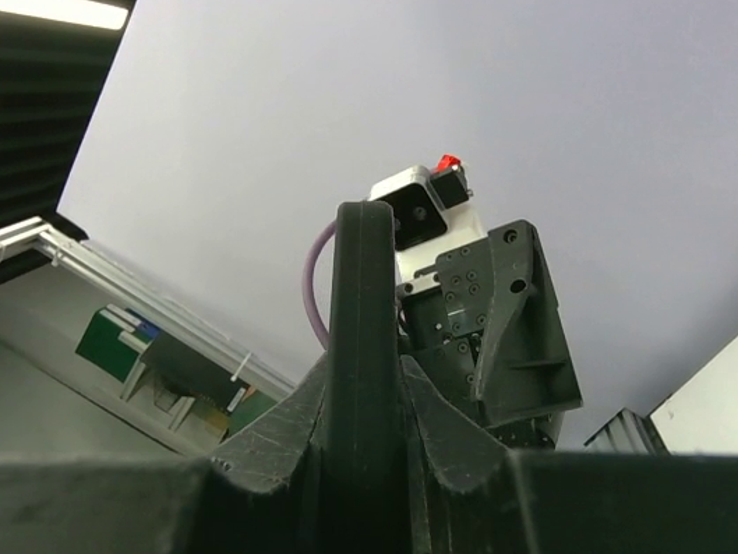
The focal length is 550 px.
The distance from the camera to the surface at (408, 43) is 70 cm.
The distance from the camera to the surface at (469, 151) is 73 cm.
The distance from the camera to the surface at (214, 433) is 285 cm.
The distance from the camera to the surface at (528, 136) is 72 cm.
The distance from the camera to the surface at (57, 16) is 240 cm.
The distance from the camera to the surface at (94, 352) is 274 cm.
